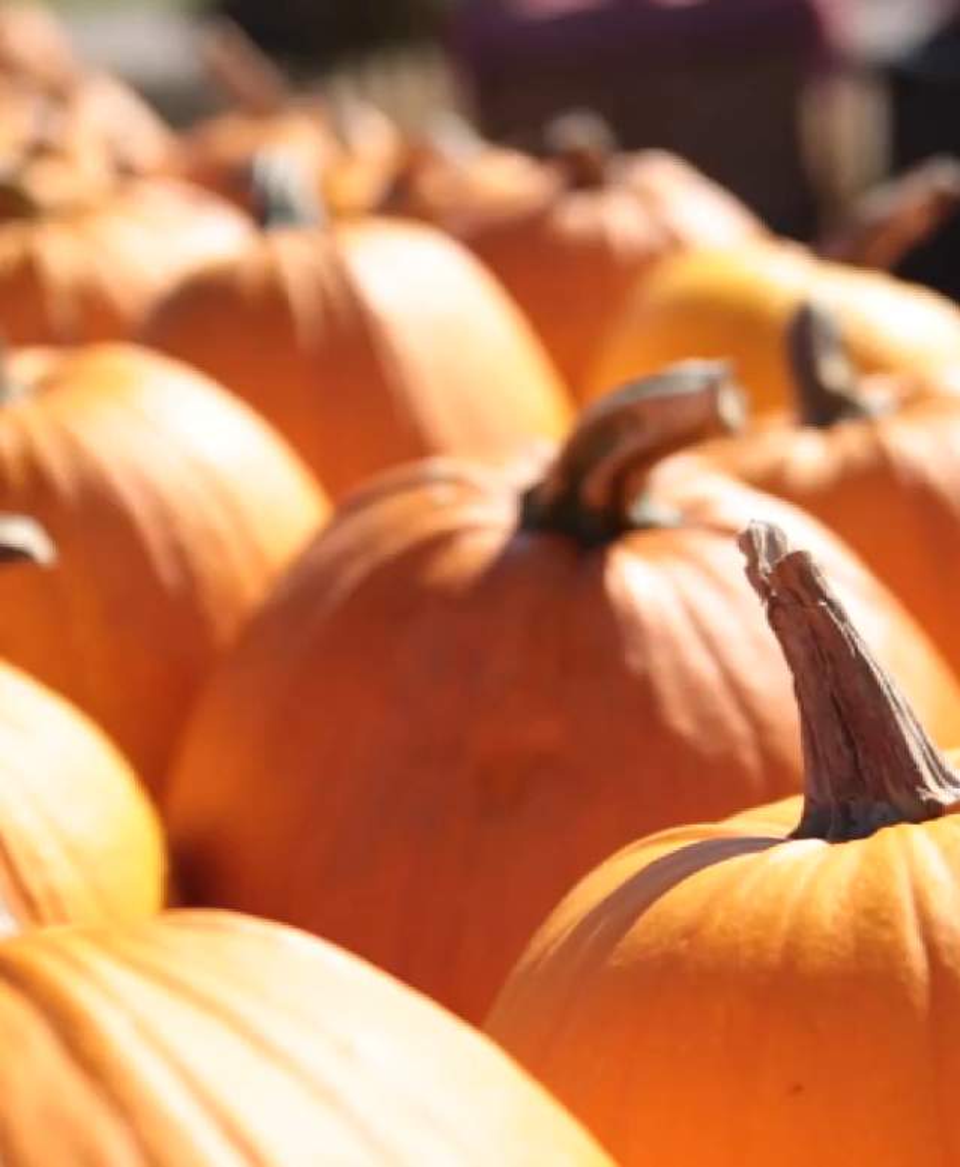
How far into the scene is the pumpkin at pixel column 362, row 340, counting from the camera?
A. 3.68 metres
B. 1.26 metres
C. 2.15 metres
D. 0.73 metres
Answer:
C
